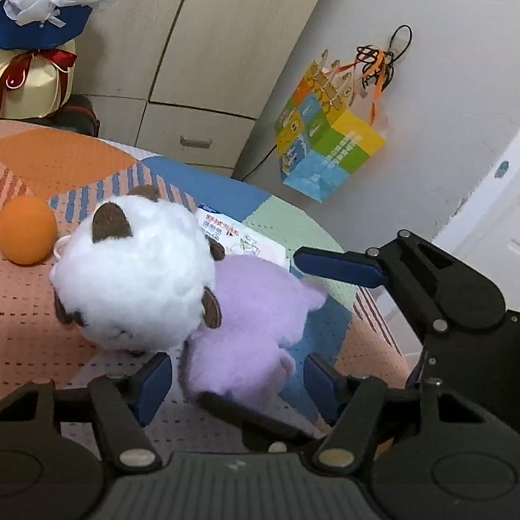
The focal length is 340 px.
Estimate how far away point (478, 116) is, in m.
0.396
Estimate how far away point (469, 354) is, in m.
0.126
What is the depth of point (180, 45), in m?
0.672
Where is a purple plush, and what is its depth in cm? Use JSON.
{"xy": [239, 360], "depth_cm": 16.3}
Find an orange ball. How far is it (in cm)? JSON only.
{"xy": [25, 232], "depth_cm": 16.4}
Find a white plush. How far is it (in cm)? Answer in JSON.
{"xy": [136, 290], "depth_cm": 13.1}
